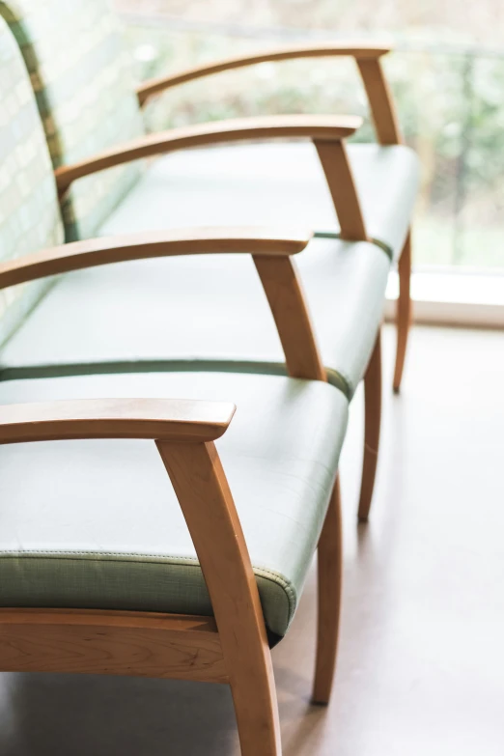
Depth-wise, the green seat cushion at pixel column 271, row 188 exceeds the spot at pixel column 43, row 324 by 0.35 m.
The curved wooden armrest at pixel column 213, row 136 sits 2.44 m from the camera.
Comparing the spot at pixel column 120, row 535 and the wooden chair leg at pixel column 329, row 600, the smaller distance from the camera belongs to the spot at pixel column 120, row 535.
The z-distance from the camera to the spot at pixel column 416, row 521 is 2.59 m.
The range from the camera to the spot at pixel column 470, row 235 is 3.20 m.
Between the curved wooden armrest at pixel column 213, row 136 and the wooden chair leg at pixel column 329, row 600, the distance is 0.76 m.
